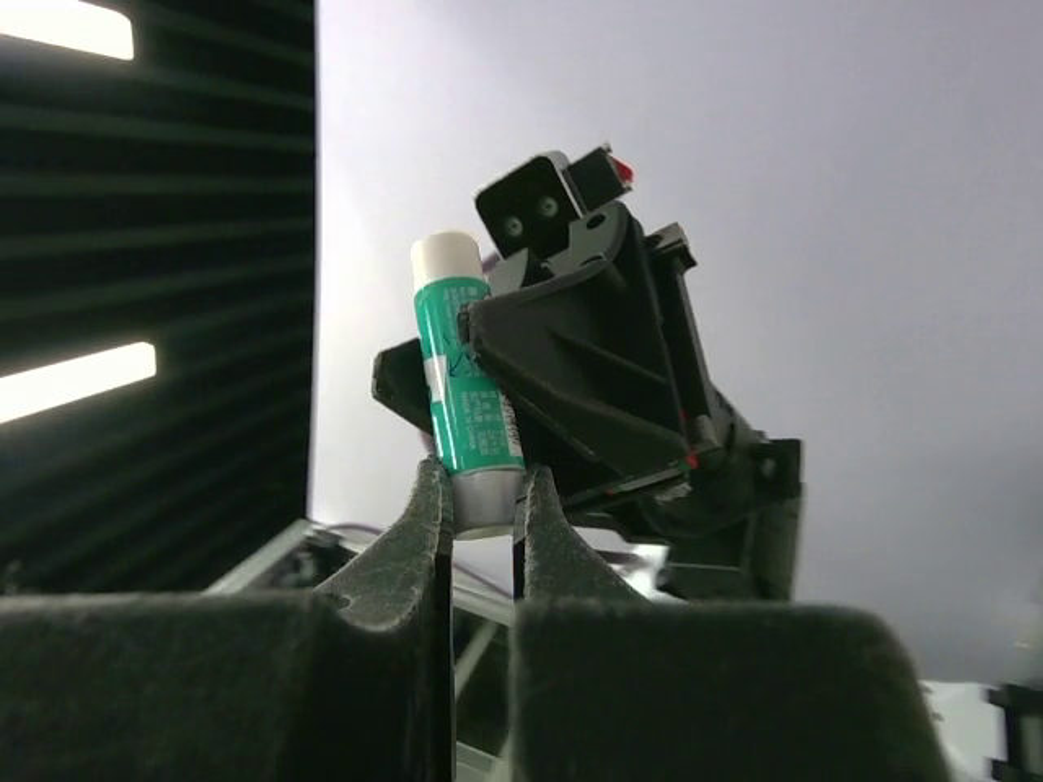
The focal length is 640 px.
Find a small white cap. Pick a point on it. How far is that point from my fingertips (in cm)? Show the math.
Where the fingertips would meet: pixel (501, 479), depth ≈ 14.9 cm
Small white cap: pixel (444, 256), depth ≈ 15.7 cm
Ahead = object depth - fingertip depth = 15.7 - 14.9 = 0.8 cm
Right of the fingertips ≈ -1.4 cm
Down from the fingertips ≈ -5.4 cm
Total distance = √(ahead² + right² + down²) = √(0.8² + (-1.4)² + (-5.4)²) = 5.6 cm
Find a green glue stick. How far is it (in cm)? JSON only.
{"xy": [473, 416], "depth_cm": 14.0}
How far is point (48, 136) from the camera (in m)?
2.039
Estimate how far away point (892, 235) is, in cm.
61.9
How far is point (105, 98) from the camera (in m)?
2.122
